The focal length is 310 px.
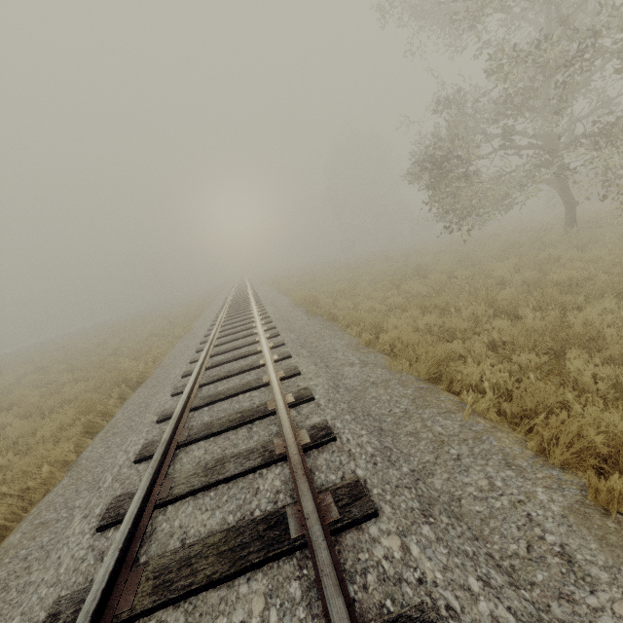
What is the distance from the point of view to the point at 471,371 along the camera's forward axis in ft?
15.4

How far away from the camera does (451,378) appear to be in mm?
4680

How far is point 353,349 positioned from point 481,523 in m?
4.37

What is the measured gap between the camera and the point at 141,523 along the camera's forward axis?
286cm

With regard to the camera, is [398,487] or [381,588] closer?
[381,588]

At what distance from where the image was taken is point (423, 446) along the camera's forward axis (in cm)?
321

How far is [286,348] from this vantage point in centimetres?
728

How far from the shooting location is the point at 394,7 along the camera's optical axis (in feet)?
48.5

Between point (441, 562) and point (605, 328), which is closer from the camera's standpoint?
point (441, 562)

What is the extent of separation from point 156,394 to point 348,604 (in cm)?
644

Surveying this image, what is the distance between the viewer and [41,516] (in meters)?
3.78

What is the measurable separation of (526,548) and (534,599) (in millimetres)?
305

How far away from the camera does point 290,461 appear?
10.4ft

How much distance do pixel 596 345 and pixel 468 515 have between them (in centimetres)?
426

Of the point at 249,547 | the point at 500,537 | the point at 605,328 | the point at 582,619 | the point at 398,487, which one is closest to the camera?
the point at 582,619

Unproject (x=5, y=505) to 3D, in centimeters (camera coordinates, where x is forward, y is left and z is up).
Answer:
(420, 412, -262)

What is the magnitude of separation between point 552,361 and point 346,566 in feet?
16.0

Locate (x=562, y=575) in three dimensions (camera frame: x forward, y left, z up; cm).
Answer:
(185, -149, -157)

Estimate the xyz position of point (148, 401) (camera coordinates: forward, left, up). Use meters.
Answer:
(6.73, 3.52, -1.95)

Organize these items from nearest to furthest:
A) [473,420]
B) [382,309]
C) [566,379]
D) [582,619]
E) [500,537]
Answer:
1. [582,619]
2. [500,537]
3. [473,420]
4. [566,379]
5. [382,309]

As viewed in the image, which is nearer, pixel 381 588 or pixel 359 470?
pixel 381 588

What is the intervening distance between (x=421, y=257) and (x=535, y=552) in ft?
60.1
